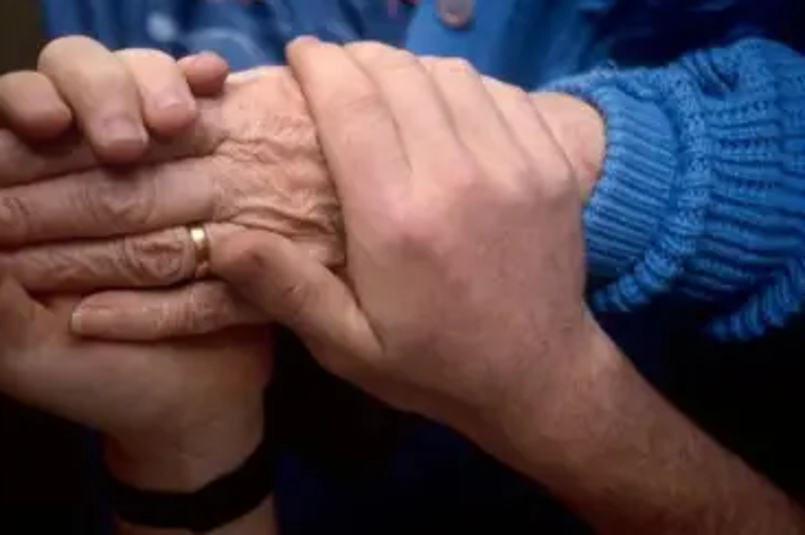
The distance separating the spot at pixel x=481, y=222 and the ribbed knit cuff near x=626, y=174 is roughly 6.1 centimeters.
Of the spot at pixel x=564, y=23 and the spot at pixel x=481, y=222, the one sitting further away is the spot at pixel x=564, y=23.
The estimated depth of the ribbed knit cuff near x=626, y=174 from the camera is 51.0 centimeters.
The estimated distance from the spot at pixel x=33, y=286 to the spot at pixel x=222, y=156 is 6.7 centimeters.
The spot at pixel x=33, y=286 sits 48.4 centimeters from the camera.
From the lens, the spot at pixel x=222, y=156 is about 49.9 centimeters away.
